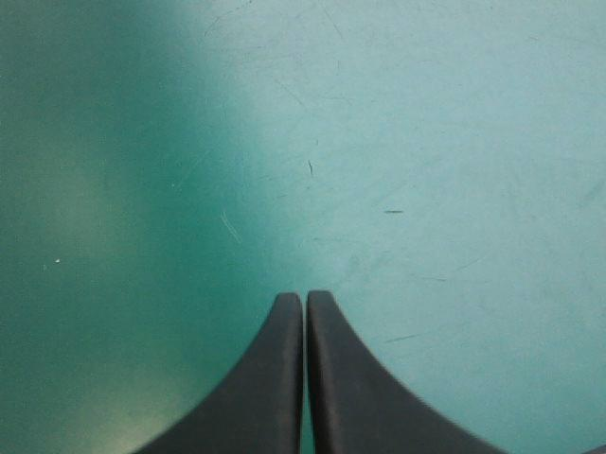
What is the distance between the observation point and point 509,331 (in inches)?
8.79

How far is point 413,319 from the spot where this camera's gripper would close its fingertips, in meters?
0.12

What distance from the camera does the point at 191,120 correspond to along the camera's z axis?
0.27 metres

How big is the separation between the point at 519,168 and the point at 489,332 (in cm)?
8.9

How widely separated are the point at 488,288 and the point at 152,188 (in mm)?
182

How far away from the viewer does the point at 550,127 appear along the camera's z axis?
25.9 cm

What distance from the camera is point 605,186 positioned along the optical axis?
246mm

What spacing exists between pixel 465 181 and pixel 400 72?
7.6cm

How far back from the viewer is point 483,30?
0.929 ft

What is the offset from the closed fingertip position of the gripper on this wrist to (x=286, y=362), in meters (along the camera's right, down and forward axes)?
(-0.004, -0.003, -0.037)

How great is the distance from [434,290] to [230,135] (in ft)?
0.45

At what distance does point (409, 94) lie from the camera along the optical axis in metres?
0.27

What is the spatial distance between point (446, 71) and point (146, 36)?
184mm

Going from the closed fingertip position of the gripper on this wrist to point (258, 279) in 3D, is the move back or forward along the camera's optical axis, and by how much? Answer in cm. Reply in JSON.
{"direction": "forward", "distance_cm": 11.8}

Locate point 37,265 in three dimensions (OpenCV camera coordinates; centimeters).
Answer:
(-13.6, 3.2, 24.6)

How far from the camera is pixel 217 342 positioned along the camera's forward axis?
22.8 centimetres

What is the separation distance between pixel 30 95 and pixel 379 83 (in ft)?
0.68

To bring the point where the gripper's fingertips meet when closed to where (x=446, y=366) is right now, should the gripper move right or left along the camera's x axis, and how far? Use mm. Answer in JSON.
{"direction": "right", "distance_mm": 67}

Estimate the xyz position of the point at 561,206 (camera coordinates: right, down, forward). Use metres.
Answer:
(0.135, 0.002, 0.243)

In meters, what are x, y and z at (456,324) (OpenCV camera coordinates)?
(0.075, 0.058, 0.226)

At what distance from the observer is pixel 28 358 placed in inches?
9.05

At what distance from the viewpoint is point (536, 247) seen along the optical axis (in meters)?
0.24
